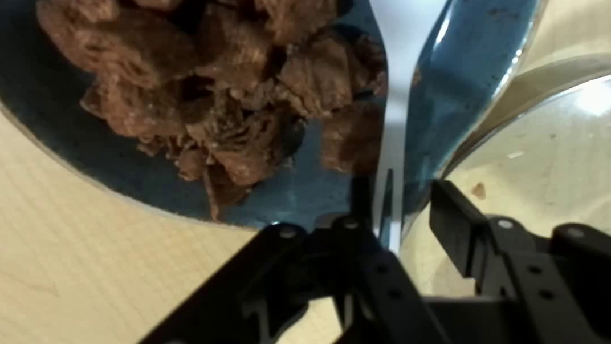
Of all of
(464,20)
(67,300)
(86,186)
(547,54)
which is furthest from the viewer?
(67,300)

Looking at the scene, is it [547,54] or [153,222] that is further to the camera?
[153,222]

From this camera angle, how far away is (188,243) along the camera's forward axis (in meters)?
0.225

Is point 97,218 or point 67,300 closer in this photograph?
point 97,218

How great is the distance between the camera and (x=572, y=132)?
0.659 feet

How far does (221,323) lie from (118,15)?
9.3 centimetres

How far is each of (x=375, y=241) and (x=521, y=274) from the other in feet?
0.122

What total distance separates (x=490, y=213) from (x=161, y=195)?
0.556 ft

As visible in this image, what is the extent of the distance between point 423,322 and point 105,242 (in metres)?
0.191

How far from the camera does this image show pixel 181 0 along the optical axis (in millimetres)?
128

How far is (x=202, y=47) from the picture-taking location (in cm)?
12.7

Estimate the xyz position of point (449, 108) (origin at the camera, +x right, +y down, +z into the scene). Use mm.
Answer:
(52, -23, 147)

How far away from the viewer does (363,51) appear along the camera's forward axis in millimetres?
140

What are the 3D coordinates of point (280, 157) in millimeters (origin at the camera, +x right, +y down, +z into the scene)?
(-9, -5, 152)

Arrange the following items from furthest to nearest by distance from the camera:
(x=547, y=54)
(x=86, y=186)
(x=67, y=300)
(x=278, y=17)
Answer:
1. (x=67, y=300)
2. (x=86, y=186)
3. (x=547, y=54)
4. (x=278, y=17)

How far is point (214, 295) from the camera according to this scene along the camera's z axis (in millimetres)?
96

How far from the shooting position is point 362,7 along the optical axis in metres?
0.139

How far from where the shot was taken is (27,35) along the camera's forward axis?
0.460 feet

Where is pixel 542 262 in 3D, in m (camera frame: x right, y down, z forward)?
(0.057, 0.022, 0.098)

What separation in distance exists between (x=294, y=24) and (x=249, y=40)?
1.4cm

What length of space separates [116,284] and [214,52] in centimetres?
16.6

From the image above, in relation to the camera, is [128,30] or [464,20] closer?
[128,30]

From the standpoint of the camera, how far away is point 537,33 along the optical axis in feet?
0.576
